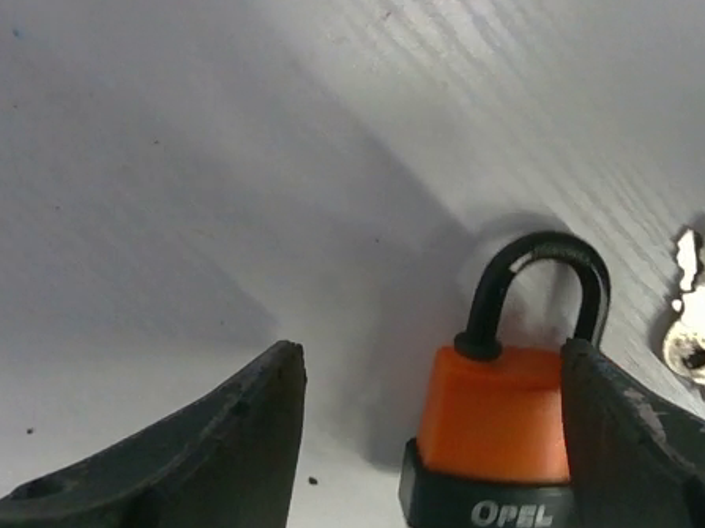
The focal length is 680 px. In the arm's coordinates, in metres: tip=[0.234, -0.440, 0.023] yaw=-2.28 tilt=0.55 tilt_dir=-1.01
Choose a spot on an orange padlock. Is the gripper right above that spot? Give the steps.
Orange padlock: at (497, 421)
Spot straight below the gripper: (428, 343)
Error right in the image ≈ 0.012 m
Error up in the image ≈ -0.014 m
Image right, in the arm's axes = (cos(yaw), sin(yaw)) = (cos(-2.28), sin(-2.28)) = (-0.651, -0.759)
Image up, in the arm's axes = (-sin(yaw), cos(yaw)) = (0.759, -0.651)
Move = error right × image right + error up × image up = 0.012 × (-0.651, -0.759) + (-0.014) × (0.759, -0.651) = (-0.018, 0.000) m
New position = tip + move = (0.234, -0.440) + (-0.018, 0.000) = (0.216, -0.440) m
Distance to move = √((-0.018)² + 0.000²) = 0.018 m
Lined up (within 0.02 m)? 0.018 < 0.02, so yes
